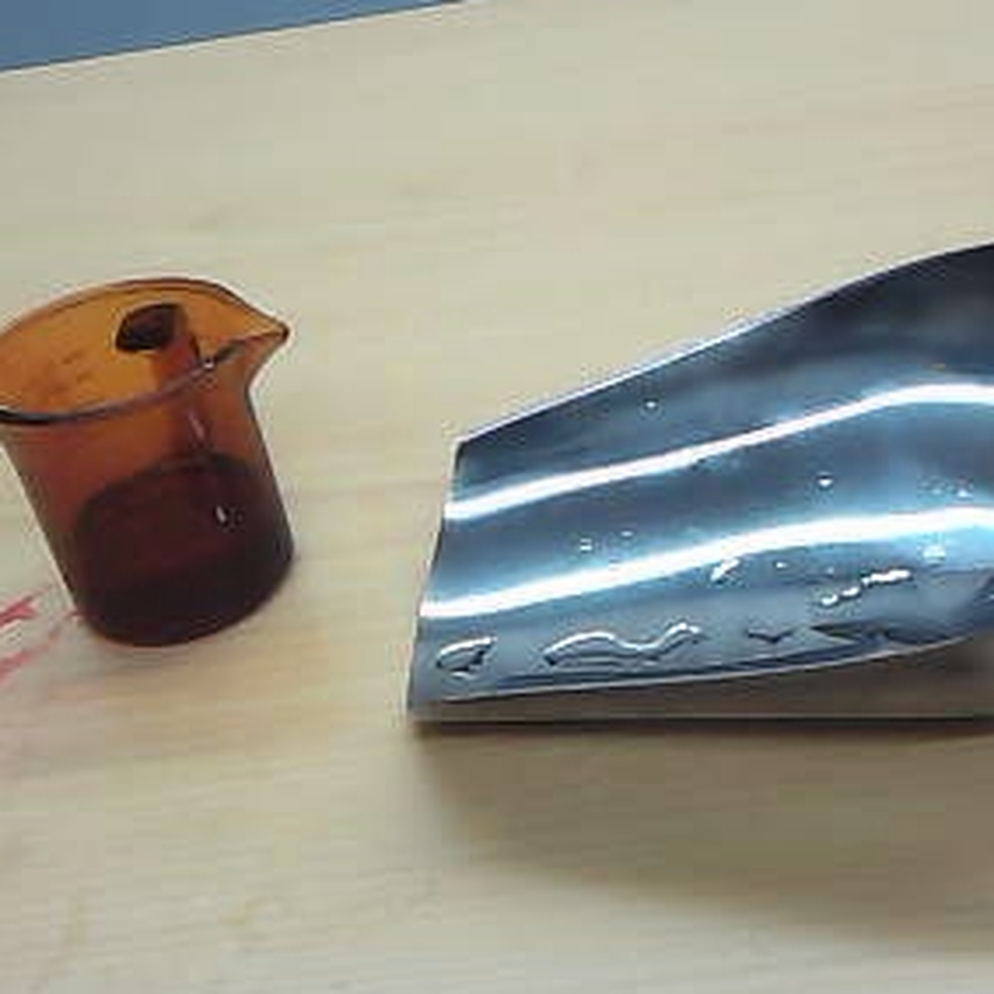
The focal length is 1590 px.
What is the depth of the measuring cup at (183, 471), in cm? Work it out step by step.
Real span ≈ 8.0 cm
Edge pixels: (68, 295), (265, 597)
Span in pixels = √((265 − 68)² + (597 − 295)²) = 361 px
Depth = focal length × real span / span in pixels = 1590 × 8.0 / 361 = 35.2 cm
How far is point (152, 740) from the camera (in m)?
0.322
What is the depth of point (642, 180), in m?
0.513
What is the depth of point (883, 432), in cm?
32.7
